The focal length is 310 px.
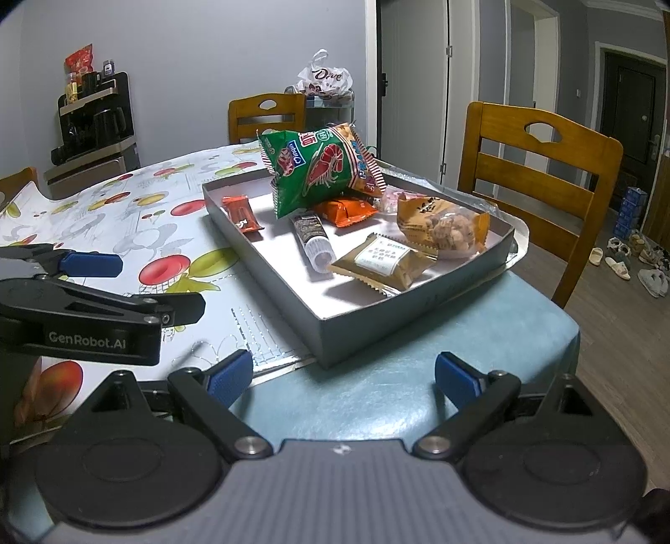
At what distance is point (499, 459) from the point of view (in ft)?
0.154

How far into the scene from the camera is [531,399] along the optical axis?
0.076m

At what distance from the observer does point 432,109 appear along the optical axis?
2.277 m

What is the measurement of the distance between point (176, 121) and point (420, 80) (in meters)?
2.004

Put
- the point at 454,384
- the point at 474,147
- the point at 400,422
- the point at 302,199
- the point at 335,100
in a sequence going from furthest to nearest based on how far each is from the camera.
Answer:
the point at 335,100, the point at 474,147, the point at 302,199, the point at 400,422, the point at 454,384

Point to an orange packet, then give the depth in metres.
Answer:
[348, 209], 0.313 metres

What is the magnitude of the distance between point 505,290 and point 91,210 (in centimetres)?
68.0

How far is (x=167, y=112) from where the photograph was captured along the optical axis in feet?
4.032

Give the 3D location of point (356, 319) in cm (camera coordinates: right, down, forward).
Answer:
(0.8, 2.2, 16.2)

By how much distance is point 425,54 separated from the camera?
2.053 meters

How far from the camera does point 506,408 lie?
0.072 meters

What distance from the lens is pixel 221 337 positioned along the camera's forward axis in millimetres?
195

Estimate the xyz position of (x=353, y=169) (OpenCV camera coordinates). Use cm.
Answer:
(1.3, -11.3, 31.0)

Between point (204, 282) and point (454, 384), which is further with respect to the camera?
point (204, 282)

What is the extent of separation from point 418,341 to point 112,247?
14.60 inches

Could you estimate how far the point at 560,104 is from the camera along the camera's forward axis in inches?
89.74

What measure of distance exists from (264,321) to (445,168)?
2.613 m

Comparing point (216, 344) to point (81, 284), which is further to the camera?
point (81, 284)
